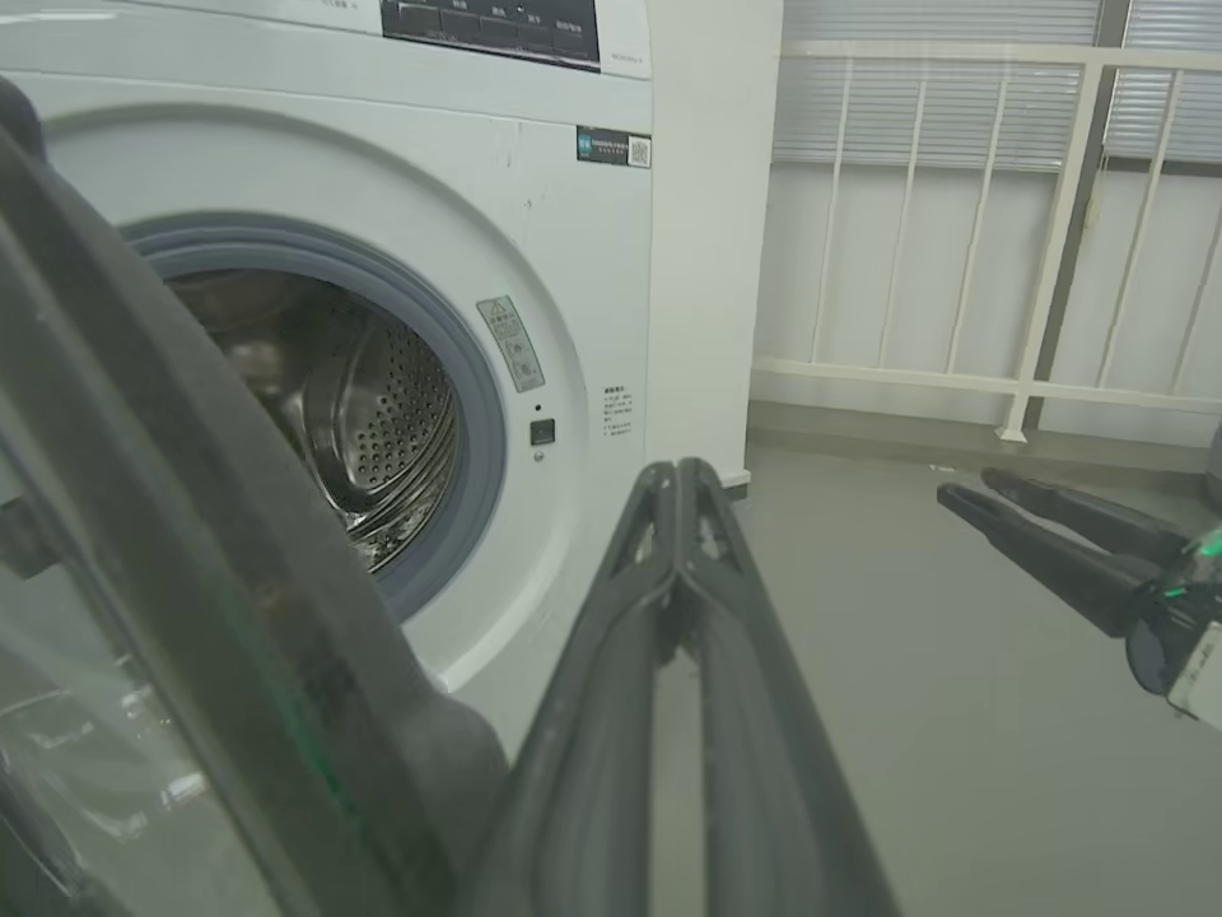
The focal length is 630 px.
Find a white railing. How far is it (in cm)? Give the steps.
Location: (1057, 55)
Opposite edges: (1119, 403), (1143, 50)
Span in pixels = √((1143 - 1119)² + (403 - 50)²) = 354 px
True span ≈ 75.3 cm
Depth = focal length × true span / span in pixels = 630 × 75.3 / 354 = 134.0 cm
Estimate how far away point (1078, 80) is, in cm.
125.0
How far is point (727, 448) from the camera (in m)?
1.451
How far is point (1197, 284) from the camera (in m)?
1.357
